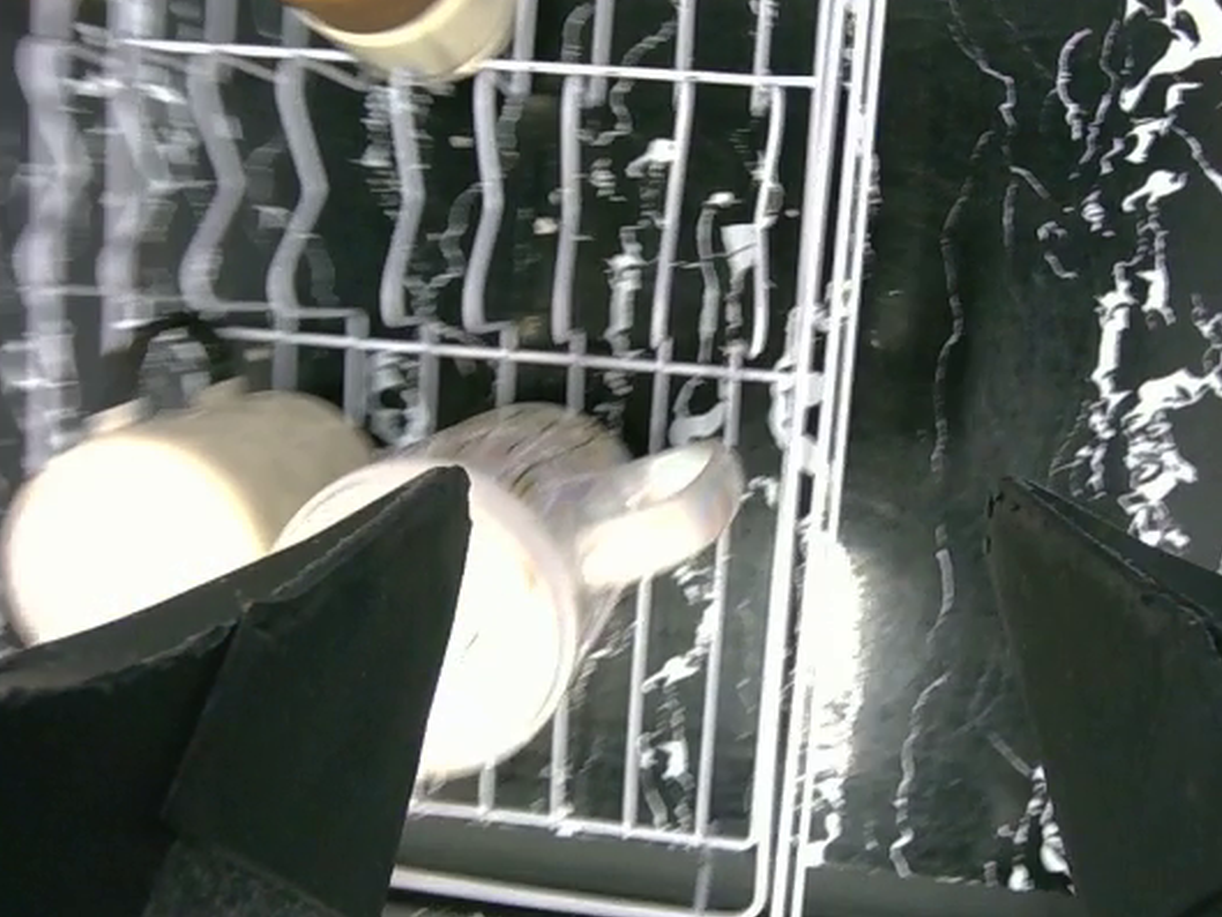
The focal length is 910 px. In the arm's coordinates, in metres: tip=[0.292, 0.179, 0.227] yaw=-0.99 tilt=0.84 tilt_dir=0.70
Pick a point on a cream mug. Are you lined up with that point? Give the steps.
Cream mug: pixel (165, 500)
Where the gripper would land if lowered vertically: (802, 412)
Gap right in the picture ≈ -0.183 m
Gap up in the picture ≈ -0.019 m
Picture right, in the arm's axes = (cos(yaw), sin(yaw)) = (cos(-0.99), sin(-0.99)) = (0.549, -0.836)
Picture up, in the arm's axes = (-sin(yaw), cos(yaw)) = (0.836, 0.549)
Move = gap right × picture right + gap up × picture up = -0.183 × (0.549, -0.836) + (-0.019) × (0.836, 0.549) = (-0.116, 0.143) m
Goal = tip + move = (0.292, 0.179) + (-0.116, 0.143) = (0.176, 0.322) m
Distance to move = √((-0.116)² + 0.143²) = 0.184 m
Lined up (within 0.02 m)? 0.184 ≥ 0.02, so no
